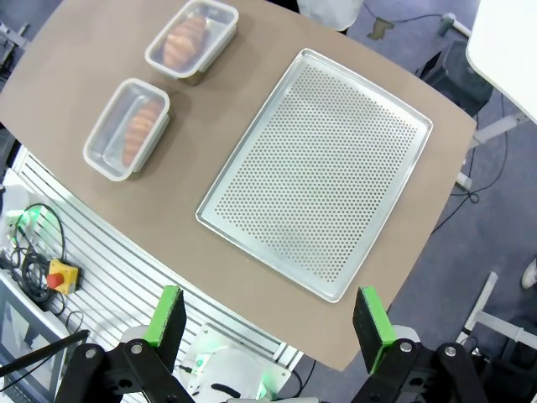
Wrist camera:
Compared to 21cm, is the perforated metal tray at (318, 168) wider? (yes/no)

yes

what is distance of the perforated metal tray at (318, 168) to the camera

21.8in

